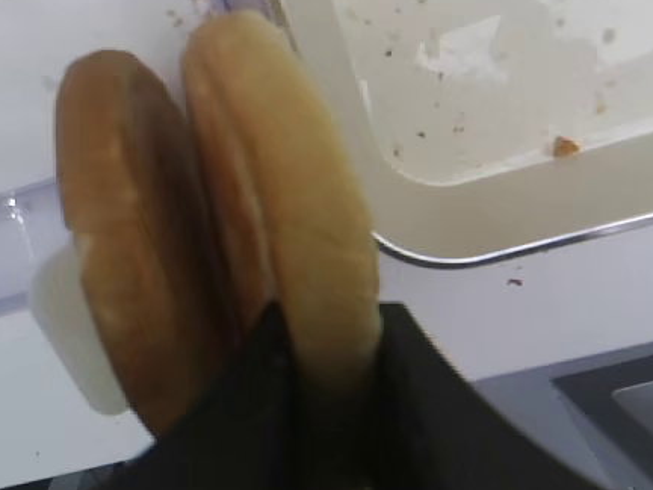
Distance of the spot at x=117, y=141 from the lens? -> 112 mm
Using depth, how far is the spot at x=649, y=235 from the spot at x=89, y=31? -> 159 mm
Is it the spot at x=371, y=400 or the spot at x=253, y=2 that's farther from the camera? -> The spot at x=253, y=2
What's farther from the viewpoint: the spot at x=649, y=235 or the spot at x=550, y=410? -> The spot at x=550, y=410
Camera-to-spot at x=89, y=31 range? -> 178 mm
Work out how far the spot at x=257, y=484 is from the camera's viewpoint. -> 70 mm
